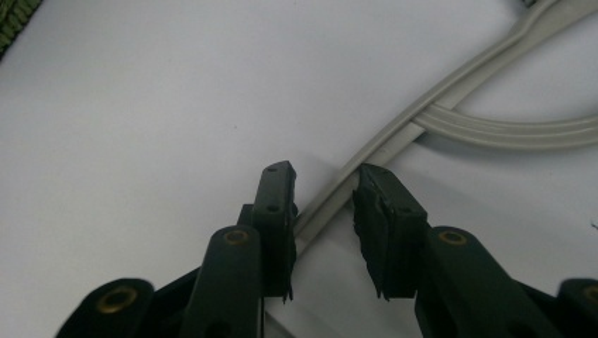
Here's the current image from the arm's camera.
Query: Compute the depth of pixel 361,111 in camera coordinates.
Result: 12.0 centimetres
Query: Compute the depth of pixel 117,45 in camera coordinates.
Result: 14.1 centimetres
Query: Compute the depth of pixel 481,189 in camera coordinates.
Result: 11.0 centimetres
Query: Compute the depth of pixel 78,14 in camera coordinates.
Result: 14.6 centimetres
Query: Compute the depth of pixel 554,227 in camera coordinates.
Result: 10.5 centimetres
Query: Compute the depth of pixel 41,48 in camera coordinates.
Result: 14.8 centimetres
